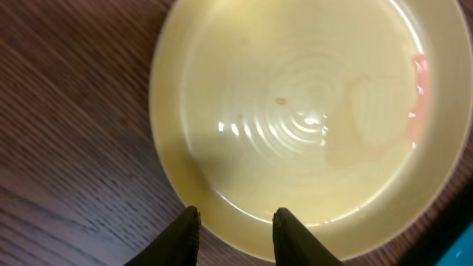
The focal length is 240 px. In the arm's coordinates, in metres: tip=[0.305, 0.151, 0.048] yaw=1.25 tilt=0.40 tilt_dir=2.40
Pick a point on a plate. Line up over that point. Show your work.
Plate: at (311, 89)
Going straight down, the gripper lands at: (221, 181)
Error right in the picture ≈ 0.055 m
Error up in the picture ≈ 0.056 m
Picture right, in the arm's axes = (cos(yaw), sin(yaw)) = (cos(1.25), sin(1.25)) = (0.315, 0.949)
Picture up, in the arm's axes = (-sin(yaw), cos(yaw)) = (-0.949, 0.315)
Move = error right × picture right + error up × picture up = 0.055 × (0.315, 0.949) + 0.056 × (-0.949, 0.315) = (-0.036, 0.070) m
Goal = tip + move = (0.305, 0.151) + (-0.036, 0.070) = (0.269, 0.221) m
Length of the move = √((-0.036)² + 0.070²) = 0.079 m
Lined up to begin with (within 0.02 m)? 0.079 ≥ 0.02, so no
